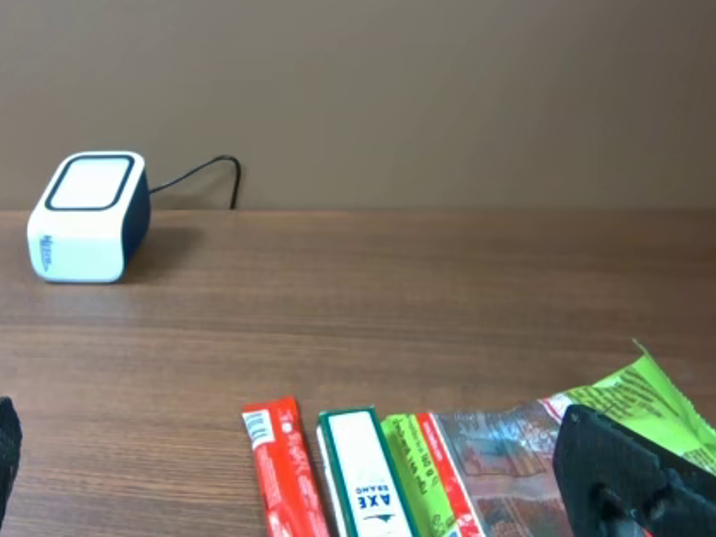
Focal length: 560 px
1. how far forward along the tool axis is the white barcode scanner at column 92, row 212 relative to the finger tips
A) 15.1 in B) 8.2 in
A
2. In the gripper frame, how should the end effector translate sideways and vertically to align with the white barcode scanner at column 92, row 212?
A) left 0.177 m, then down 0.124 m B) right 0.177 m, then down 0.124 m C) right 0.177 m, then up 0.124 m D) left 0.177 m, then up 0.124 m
A
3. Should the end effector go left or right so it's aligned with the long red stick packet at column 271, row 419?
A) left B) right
A
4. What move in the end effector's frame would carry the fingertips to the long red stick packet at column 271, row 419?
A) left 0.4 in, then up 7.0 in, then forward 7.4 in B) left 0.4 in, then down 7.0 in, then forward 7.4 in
B
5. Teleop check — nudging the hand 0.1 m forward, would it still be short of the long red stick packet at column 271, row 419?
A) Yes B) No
A
